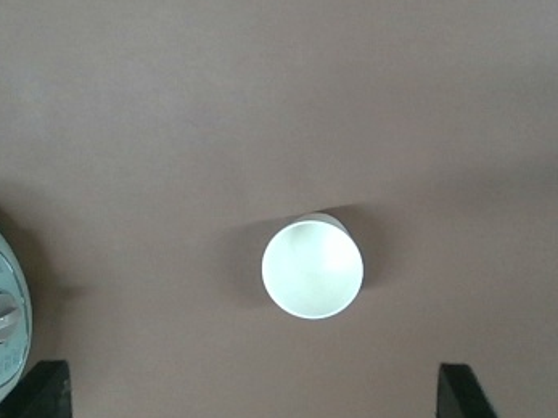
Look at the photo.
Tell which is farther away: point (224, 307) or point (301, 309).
Point (224, 307).
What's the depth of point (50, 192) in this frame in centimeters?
57.9 cm.
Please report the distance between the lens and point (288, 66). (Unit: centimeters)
53.4 cm.
